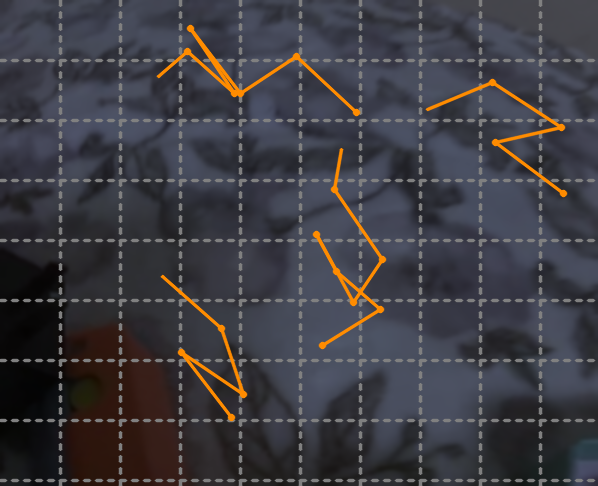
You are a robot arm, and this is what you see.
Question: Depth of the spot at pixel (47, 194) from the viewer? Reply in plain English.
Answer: From the lens, the spot at pixel (47, 194) is about 20.0 centimetres away.

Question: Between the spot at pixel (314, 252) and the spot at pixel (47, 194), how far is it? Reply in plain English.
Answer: The straight-line distance between the spot at pixel (47, 194) and the spot at pixel (314, 252) is 12.2 centimetres.

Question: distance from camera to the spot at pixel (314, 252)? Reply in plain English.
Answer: From the look of it, the spot at pixel (314, 252) is 18.1 centimetres from the camera.

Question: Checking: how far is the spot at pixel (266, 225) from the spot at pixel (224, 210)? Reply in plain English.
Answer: The distance of the spot at pixel (266, 225) from the spot at pixel (224, 210) is about 1.8 centimetres.

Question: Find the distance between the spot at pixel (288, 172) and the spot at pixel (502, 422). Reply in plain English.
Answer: The real-world distance between the spot at pixel (288, 172) and the spot at pixel (502, 422) is approximately 12.9 centimetres.

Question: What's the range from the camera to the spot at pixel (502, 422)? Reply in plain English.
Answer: The spot at pixel (502, 422) lies at roughly 14.2 centimetres from the camera.

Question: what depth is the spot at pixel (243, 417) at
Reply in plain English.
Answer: The estimated depth of the spot at pixel (243, 417) from the camera is 13.9 centimetres.

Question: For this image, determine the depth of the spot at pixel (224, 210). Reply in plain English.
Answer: The picture puts the spot at pixel (224, 210) at a depth of 19.3 centimetres.

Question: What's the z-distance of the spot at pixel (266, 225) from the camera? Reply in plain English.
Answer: The spot at pixel (266, 225) appears at a camera distance of 18.9 centimetres.

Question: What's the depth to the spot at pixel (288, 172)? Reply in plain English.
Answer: Along the camera's viewing axis, the spot at pixel (288, 172) is 20.8 centimetres out.

